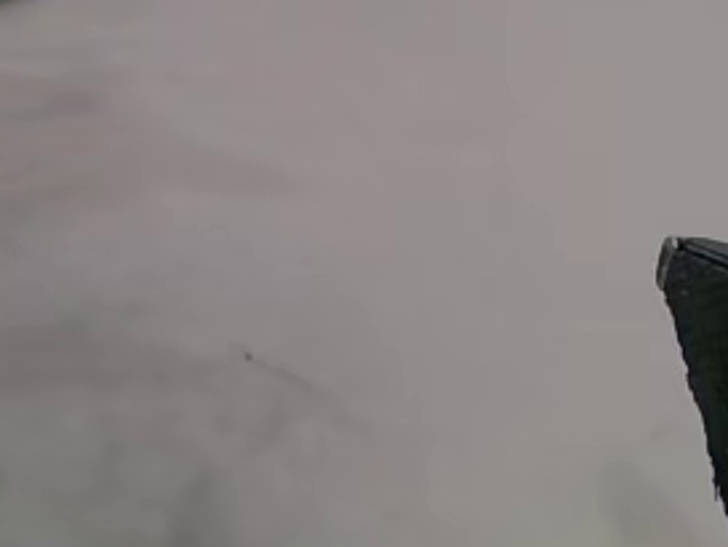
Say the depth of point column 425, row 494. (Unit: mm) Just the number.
193
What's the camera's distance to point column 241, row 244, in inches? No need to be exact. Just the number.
10
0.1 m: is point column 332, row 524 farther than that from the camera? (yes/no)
Yes.
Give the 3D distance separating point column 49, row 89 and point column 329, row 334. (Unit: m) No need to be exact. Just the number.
0.14
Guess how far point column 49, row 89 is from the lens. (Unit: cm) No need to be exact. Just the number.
31
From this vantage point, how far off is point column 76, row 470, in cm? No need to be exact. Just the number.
19
